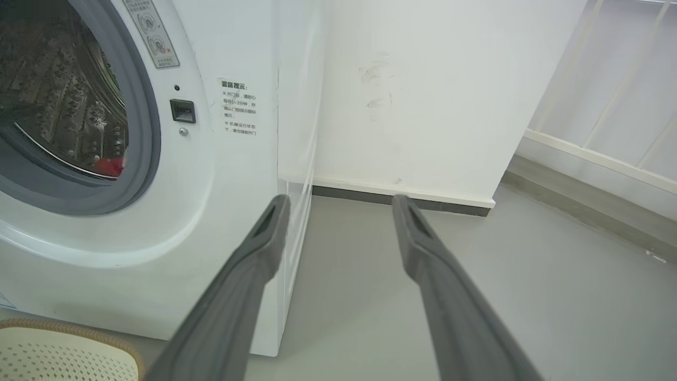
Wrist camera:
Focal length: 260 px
**hey which is further back, the spot at pixel x=355, y=165 or the spot at pixel x=165, y=120**
spot at pixel x=355, y=165

**From where this photo was taken, how far away is the spot at pixel x=504, y=255? Give it in centimeters. Round it. Just the number.**
84

**How far into the scene is the spot at pixel x=364, y=260, counting from the camera? Give it in centimeters. Round it. Just the number.**
77

